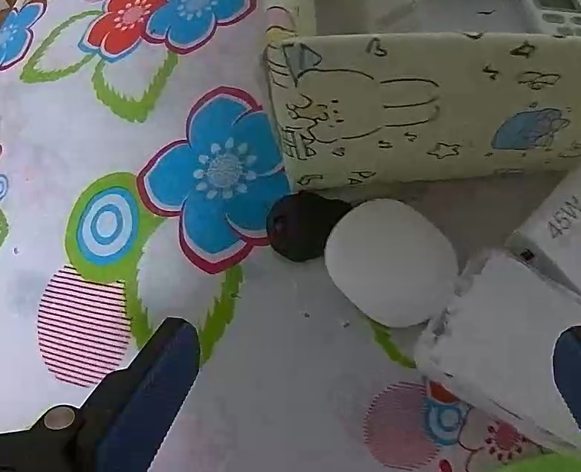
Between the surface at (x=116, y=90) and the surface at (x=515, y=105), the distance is 21.5 centimetres.
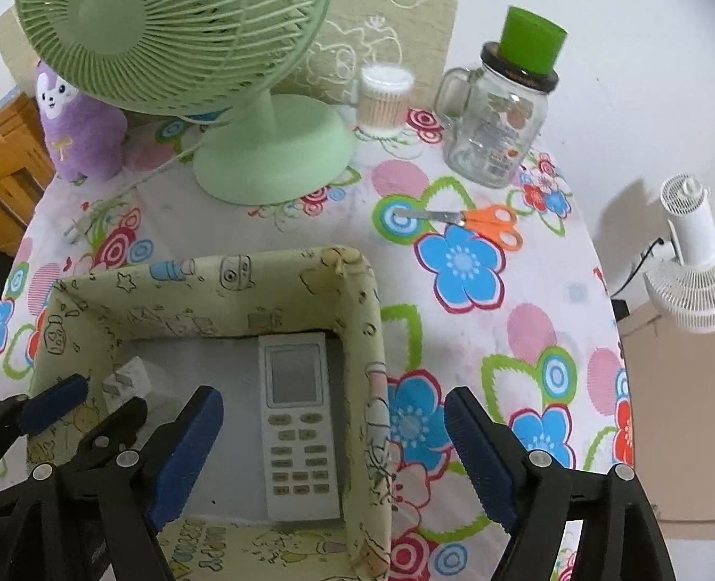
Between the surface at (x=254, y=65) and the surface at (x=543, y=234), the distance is 29.5 centimetres.
